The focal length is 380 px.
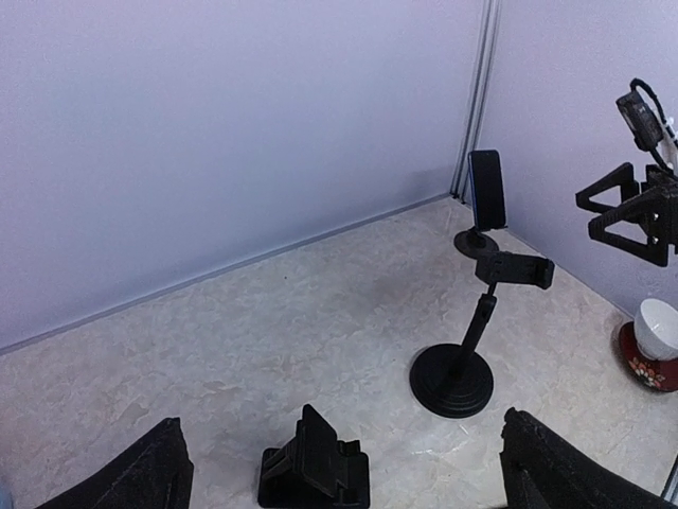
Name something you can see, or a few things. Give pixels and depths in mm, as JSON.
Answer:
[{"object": "upright phone", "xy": [485, 189], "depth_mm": 640}]

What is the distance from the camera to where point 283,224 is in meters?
0.675

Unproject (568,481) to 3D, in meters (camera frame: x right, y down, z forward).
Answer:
(0.048, 0.047, 0.058)

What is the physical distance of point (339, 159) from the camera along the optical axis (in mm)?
672

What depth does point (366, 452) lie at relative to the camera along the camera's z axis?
0.377 meters

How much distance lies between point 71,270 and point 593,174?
952 millimetres

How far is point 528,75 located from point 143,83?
72.6 centimetres

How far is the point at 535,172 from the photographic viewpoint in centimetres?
74.1

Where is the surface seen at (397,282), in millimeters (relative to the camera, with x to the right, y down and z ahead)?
(95, 46, 615)

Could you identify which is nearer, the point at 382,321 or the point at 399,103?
the point at 382,321

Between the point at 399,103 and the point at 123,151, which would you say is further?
the point at 399,103

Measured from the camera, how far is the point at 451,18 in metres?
0.629

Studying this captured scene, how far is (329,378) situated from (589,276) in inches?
24.24

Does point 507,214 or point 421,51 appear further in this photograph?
point 507,214

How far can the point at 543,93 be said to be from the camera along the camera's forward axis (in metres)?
0.658

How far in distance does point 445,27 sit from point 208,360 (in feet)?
2.389

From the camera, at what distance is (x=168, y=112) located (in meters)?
0.450

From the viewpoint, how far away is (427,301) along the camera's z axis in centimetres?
58.2
